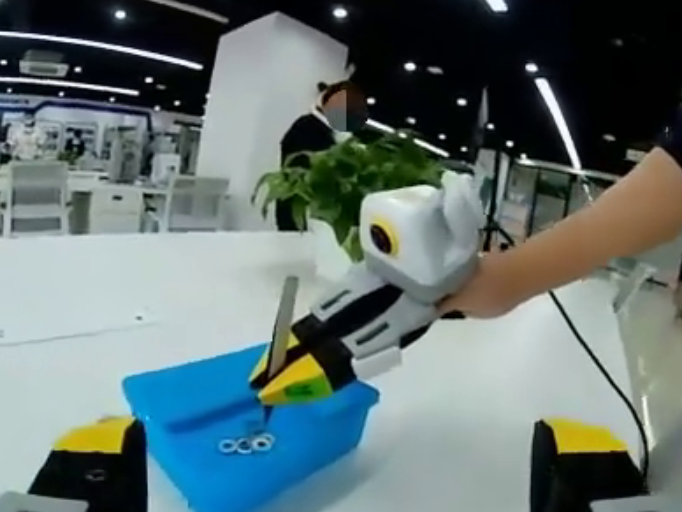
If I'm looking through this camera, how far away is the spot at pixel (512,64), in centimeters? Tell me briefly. It's about 356.8 cm away.
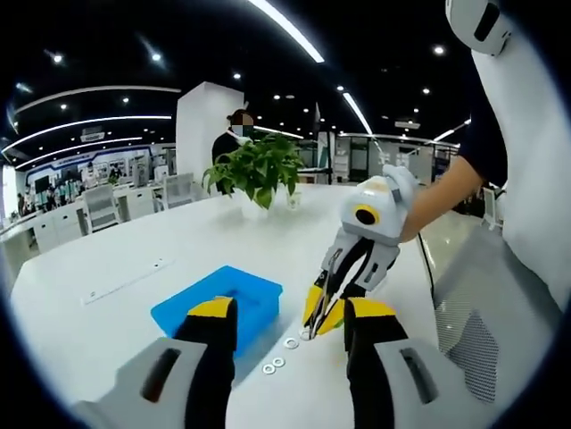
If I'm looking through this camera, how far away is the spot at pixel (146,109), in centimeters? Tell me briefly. It's about 310.5 cm away.
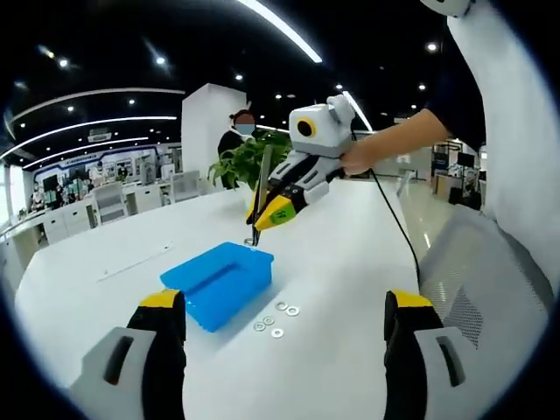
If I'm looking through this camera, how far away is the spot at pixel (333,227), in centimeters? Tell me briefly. It's about 56.1 cm away.
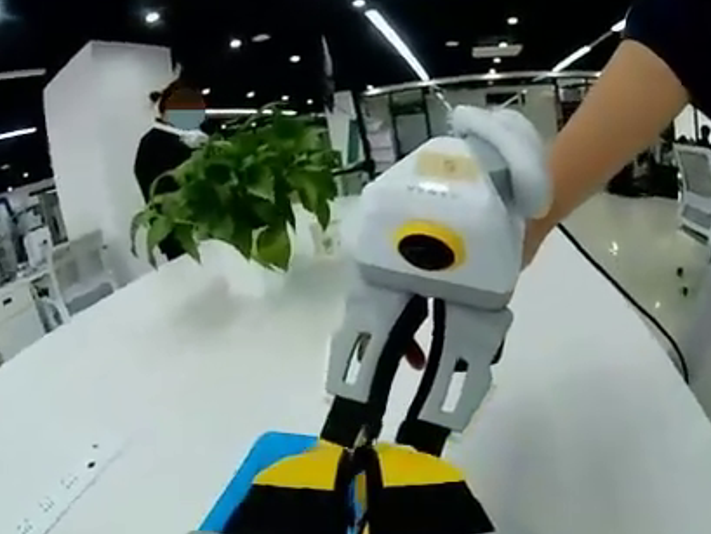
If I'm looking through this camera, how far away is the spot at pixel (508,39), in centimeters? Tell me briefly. It's about 454.5 cm away.
